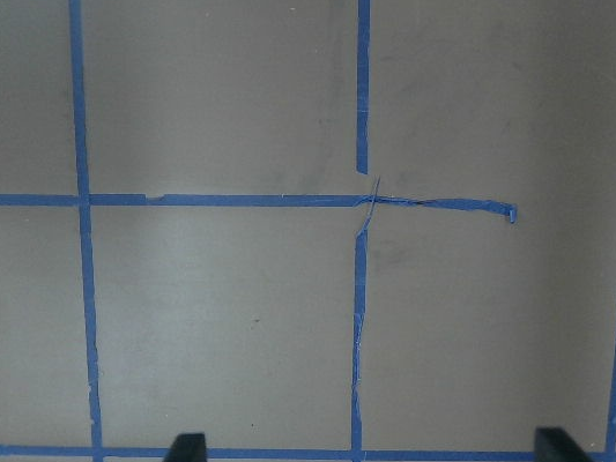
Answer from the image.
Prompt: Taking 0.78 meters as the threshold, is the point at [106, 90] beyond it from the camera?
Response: No.

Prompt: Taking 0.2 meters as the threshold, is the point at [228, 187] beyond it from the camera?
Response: Yes.

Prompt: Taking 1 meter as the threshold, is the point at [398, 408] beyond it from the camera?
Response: No.

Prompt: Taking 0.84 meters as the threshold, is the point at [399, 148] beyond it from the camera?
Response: No.

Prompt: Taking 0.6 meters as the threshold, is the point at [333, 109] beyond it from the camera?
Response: No.

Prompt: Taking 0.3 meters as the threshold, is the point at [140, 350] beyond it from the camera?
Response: Yes.

